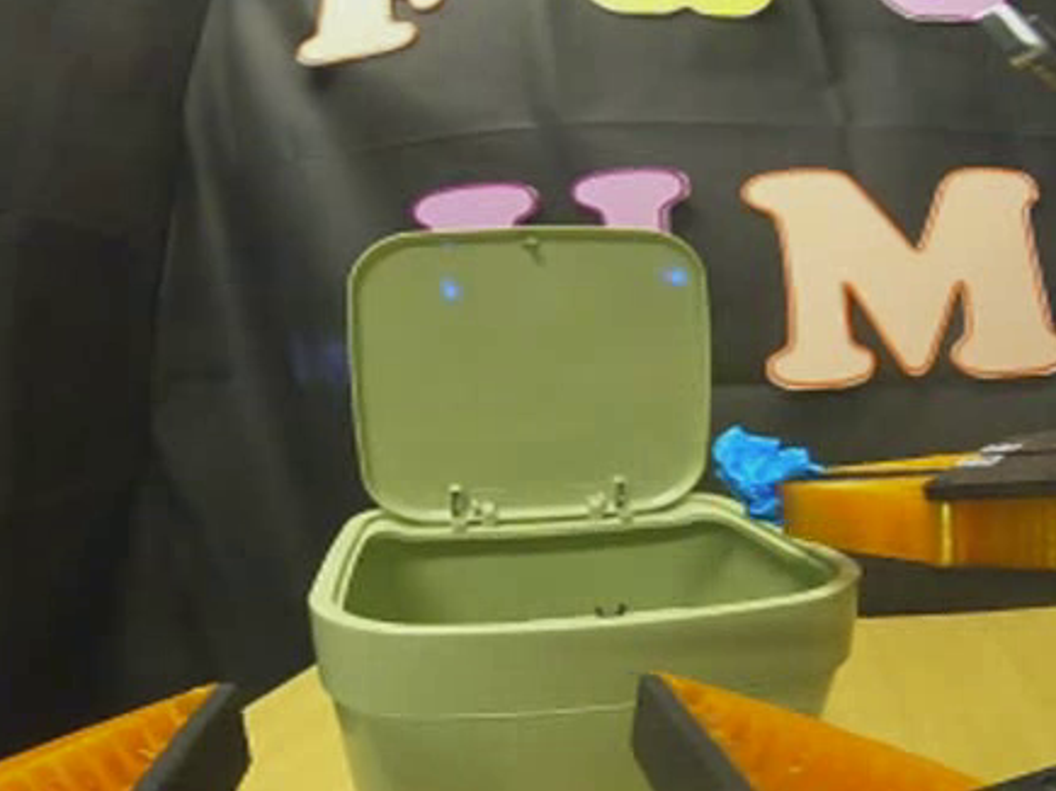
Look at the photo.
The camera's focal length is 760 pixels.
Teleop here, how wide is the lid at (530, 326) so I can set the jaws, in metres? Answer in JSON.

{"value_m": 0.198}

